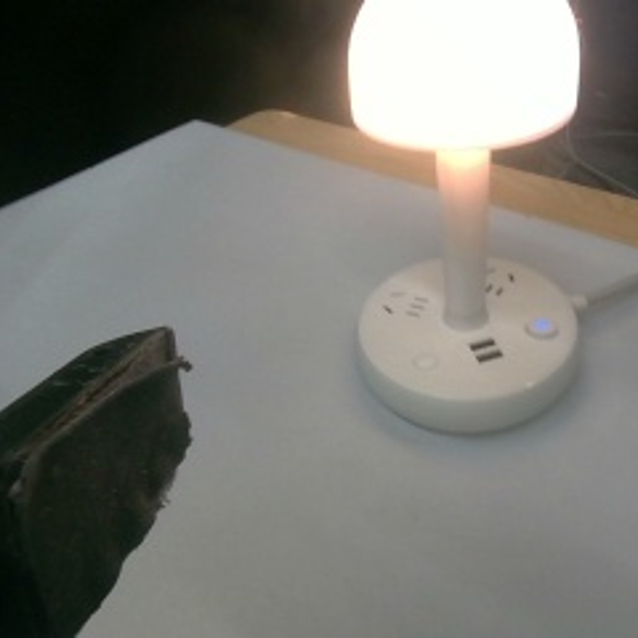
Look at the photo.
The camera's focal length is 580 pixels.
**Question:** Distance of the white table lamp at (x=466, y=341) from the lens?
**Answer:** 29.1cm

